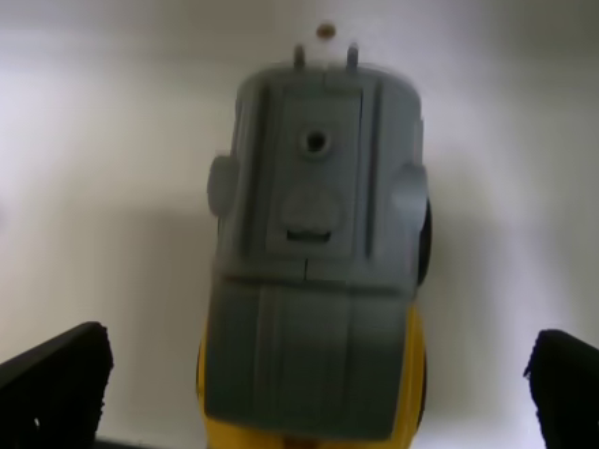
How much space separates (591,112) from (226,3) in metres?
0.14

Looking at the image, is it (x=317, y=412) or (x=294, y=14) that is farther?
(x=294, y=14)

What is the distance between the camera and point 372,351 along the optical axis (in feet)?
0.26

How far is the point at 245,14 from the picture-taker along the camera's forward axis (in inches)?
6.82

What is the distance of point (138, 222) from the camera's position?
0.16 meters

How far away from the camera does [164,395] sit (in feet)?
0.47

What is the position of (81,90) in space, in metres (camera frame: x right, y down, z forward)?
(-0.086, -0.053, 0.172)

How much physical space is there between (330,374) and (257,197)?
35mm

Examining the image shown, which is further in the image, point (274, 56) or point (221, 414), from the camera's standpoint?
point (274, 56)

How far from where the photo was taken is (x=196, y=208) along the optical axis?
15.5 centimetres

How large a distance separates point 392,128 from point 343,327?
0.127 feet

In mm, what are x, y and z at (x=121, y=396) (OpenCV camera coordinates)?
(-58, 56, 143)

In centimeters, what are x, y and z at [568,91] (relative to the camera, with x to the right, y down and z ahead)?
(9.3, -4.6, 15.3)

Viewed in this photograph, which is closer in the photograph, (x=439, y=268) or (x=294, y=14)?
(x=439, y=268)

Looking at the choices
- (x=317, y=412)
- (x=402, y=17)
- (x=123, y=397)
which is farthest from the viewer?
(x=402, y=17)

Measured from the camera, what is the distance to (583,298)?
0.14 m

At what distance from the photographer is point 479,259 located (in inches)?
5.62

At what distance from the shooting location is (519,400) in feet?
0.43

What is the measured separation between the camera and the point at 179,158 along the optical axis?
0.527 ft

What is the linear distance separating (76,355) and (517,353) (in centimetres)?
12.2

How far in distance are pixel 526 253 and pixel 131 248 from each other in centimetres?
13.2

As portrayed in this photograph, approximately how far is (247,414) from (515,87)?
141 mm

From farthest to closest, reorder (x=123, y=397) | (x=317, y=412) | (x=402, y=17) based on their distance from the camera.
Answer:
(x=402, y=17) > (x=123, y=397) > (x=317, y=412)
